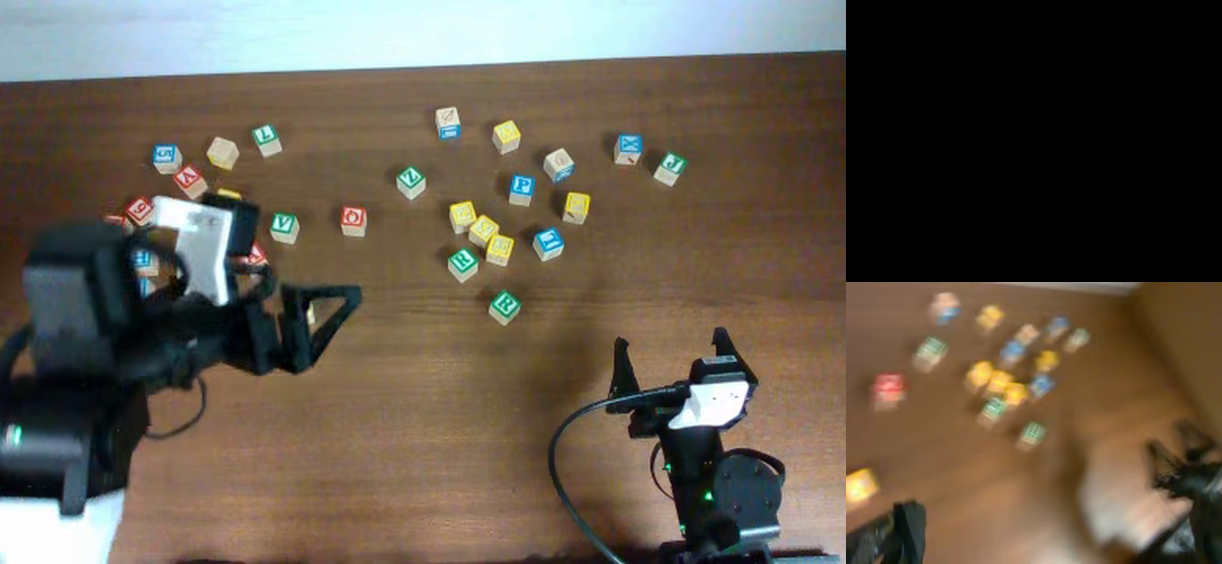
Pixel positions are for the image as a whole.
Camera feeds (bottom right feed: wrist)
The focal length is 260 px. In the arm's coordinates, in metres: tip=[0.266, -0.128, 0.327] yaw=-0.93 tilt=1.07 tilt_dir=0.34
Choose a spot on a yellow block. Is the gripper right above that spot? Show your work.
Yellow block: pixel (854, 487)
Spot straight below the gripper: (931, 557)
Error right in the image ≈ -0.117 m
Error up in the image ≈ 0.080 m
Image right, in the arm's axes = (cos(yaw), sin(yaw)) = (cos(-0.93), sin(-0.93)) = (0.598, -0.802)
Image up, in the arm's axes = (-sin(yaw), cos(yaw)) = (0.802, 0.598)
Move = error right * image right + error up * image up = -0.117 * (0.598, -0.802) + 0.080 * (0.802, 0.598) = (-0.006, 0.142) m
Target = tip + move = (0.266, -0.128) + (-0.006, 0.142) = (0.260, 0.014) m
Length of the move = sqrt((-0.006)^2 + 0.142^2) = 0.142 m
Lined up (within 0.02 m)? 0.142 >= 0.02, so no
